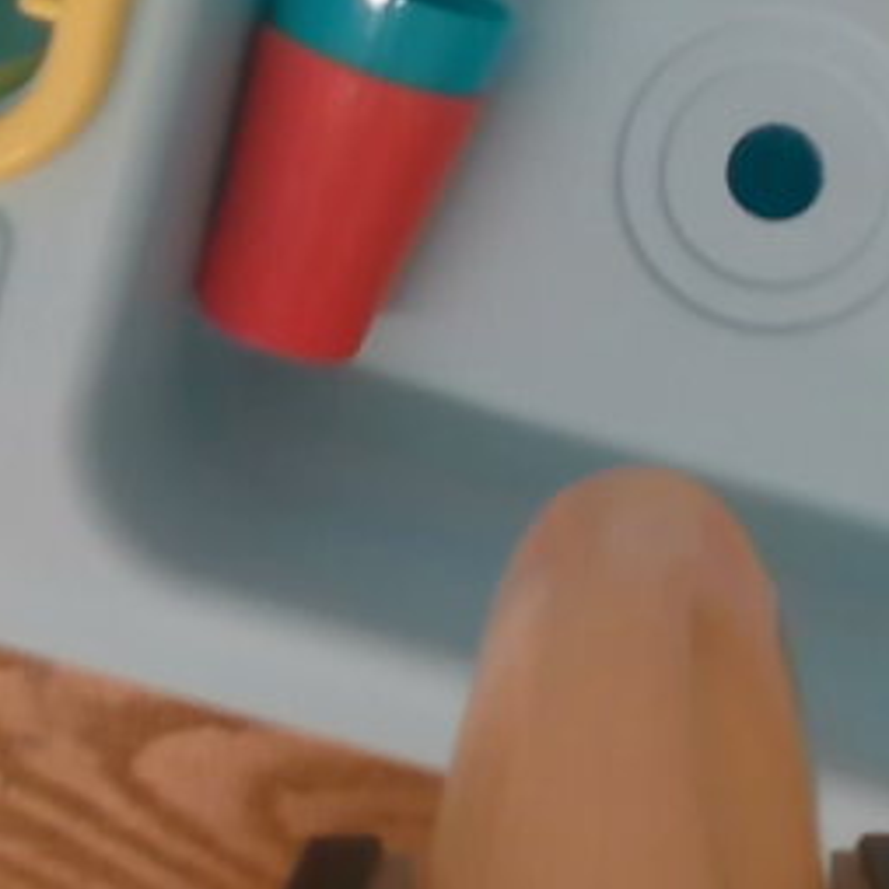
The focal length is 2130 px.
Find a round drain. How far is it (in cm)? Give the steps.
Position in the image: (778, 159)
Edges: (778, 19), (778, 327)
Span in pixels = 327 − 19 = 308 px
Physical span ≈ 5.7 cm
Distance from the camera = focal length × physical span / span in pixels = 2130 × 5.7 / 308 = 39.4 cm
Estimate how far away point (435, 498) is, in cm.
39.5
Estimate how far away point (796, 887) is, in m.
0.131
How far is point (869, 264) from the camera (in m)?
0.395
